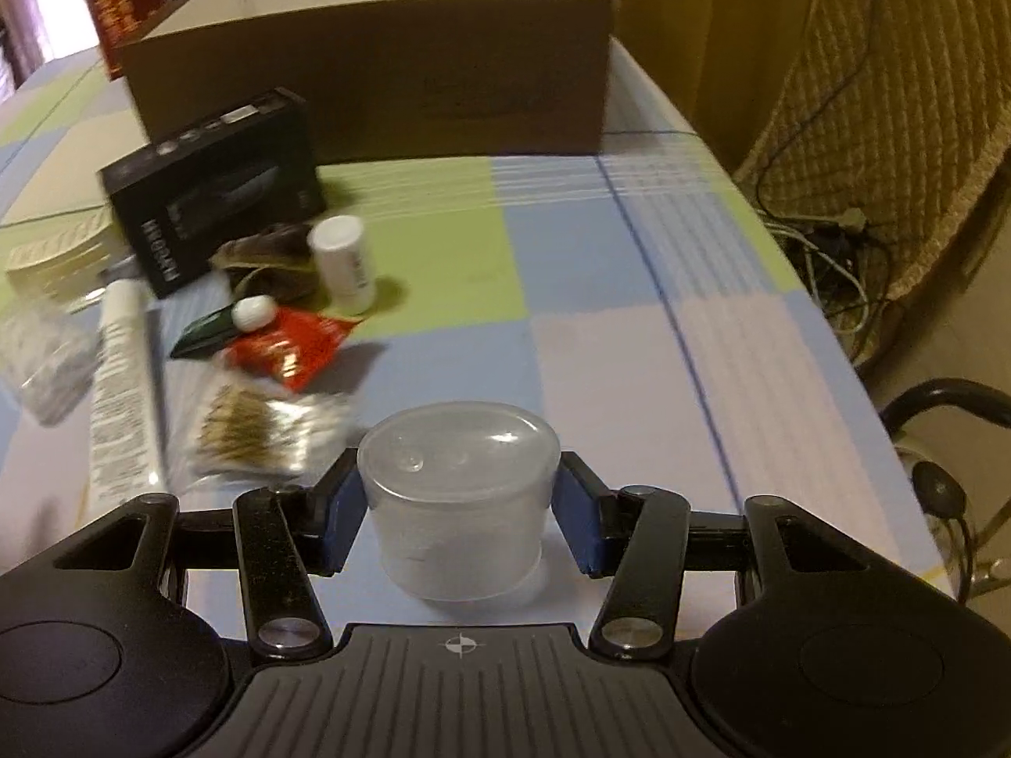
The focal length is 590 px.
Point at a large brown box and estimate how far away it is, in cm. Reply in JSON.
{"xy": [442, 41], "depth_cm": 32.3}
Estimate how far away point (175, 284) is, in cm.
31.1
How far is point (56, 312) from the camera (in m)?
0.289
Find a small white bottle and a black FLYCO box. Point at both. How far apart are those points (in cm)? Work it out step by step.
Small white bottle: pixel (337, 239), depth ≈ 27.0 cm
Black FLYCO box: pixel (237, 172), depth ≈ 30.2 cm
Offset in the image plane ≈ 8.0 cm
Depth offset = 30.2 - 27.0 = 3.2 cm
Straight-line distance = √(offset in the image plane² + depth offset²) = √(8.0² + 3.2²) = 8.6 cm
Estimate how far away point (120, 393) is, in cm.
25.2
